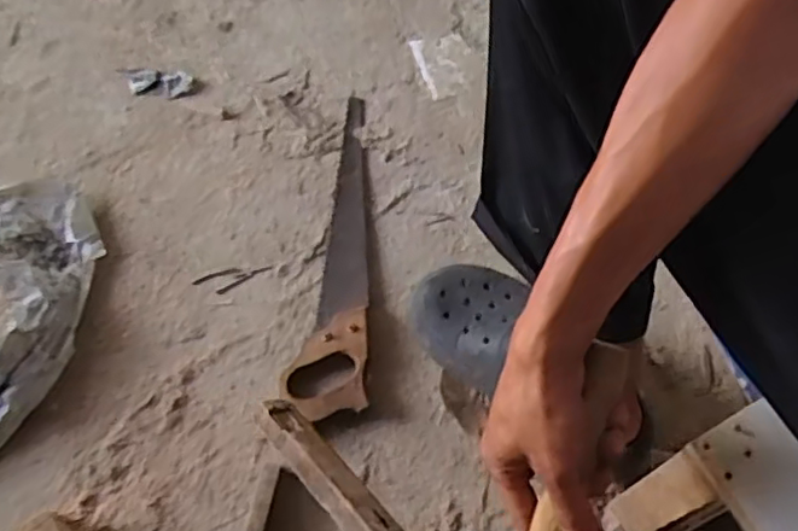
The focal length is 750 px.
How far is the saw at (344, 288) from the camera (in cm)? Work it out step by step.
Endpoints: (348, 99), (336, 416)
Actual span ≈ 35.6 cm
Span in the image = √((348 − 336)² + (416 − 99)²) = 317 px
Depth = focal length × actual span ÷ span in the image = 750 × 35.6 ÷ 317 = 84.2 cm
